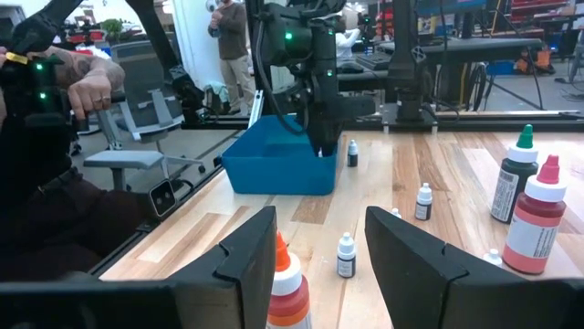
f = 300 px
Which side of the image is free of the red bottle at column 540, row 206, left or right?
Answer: left
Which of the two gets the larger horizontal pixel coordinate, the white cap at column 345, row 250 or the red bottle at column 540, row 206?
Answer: the red bottle
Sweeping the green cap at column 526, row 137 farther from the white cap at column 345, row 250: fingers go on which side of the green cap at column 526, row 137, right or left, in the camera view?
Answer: left
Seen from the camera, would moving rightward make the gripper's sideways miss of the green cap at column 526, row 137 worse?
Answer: no
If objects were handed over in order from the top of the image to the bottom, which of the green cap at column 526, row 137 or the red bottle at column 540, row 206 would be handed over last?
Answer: the red bottle
